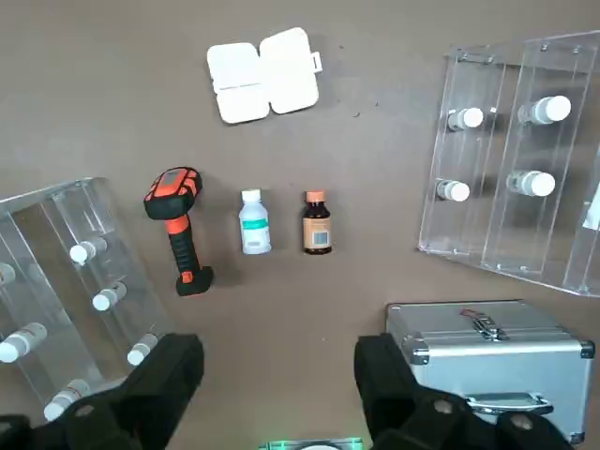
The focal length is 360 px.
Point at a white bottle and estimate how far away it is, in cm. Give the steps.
Position in the image: (253, 215)
Edge pixels: (250, 189), (257, 253)
Apparent size = sqrt((257 - 250)**2 + (253 - 189)**2) = 64 px
Actual size ~ 9.8 cm
Depth = focal length * actual size / apparent size = 360 * 9.8 / 64 = 55.1 cm
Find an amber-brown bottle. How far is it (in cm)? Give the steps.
Position in the image: (315, 217)
Edge pixels: (316, 191), (317, 254)
Apparent size = sqrt((317 - 316)**2 + (254 - 191)**2) = 63 px
Actual size ~ 9.7 cm
Depth = focal length * actual size / apparent size = 360 * 9.7 / 63 = 55.4 cm
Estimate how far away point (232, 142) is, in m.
0.569
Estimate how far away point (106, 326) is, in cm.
63.1
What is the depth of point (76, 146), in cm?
56.9
